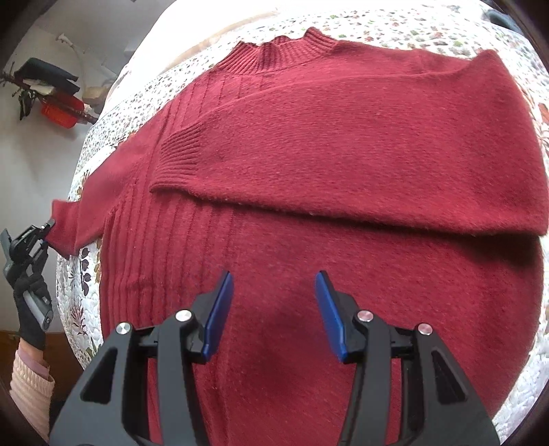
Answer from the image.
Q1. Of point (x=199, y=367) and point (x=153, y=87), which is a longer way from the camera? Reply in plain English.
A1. Between point (x=199, y=367) and point (x=153, y=87), the greater distance from the camera belongs to point (x=153, y=87).

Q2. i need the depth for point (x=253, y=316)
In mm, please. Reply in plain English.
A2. The scene depth at point (x=253, y=316) is 141 mm.

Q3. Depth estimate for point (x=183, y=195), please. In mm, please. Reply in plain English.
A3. From the viewpoint of this photo, point (x=183, y=195) is 193 mm away.

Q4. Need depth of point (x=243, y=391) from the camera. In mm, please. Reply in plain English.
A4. The scene depth at point (x=243, y=391) is 129 mm.

